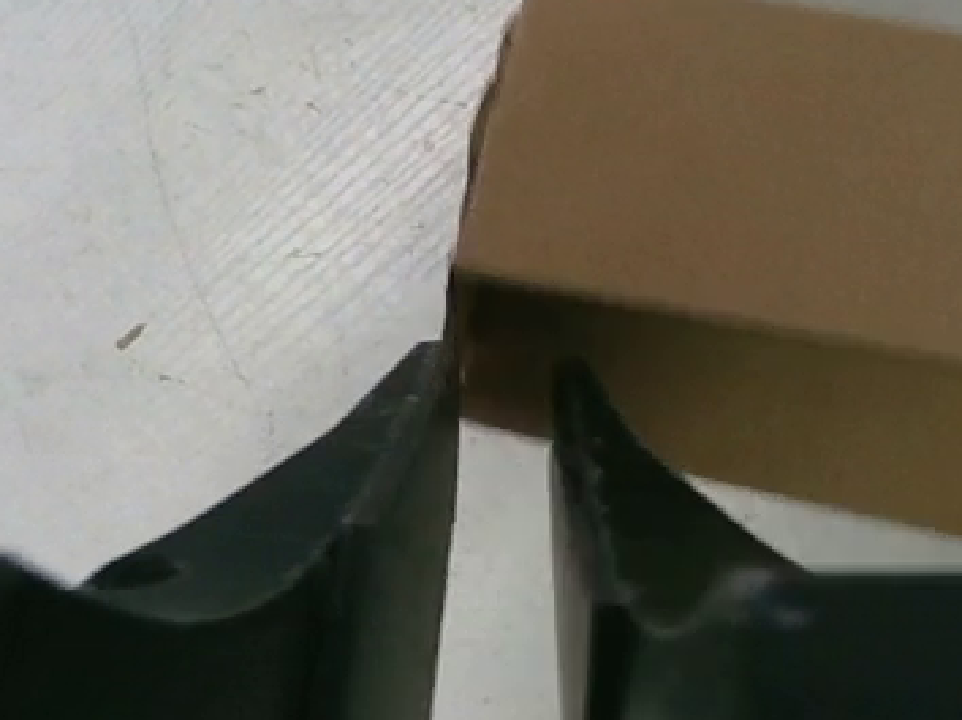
[request] Is it a move to the right to line the TCP up with the box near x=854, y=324? Return a boolean.
[reply] true
[request] Work out how far the box is from the camera's viewpoint. Tell me briefly.
[reply] Approximately 13.0 cm.
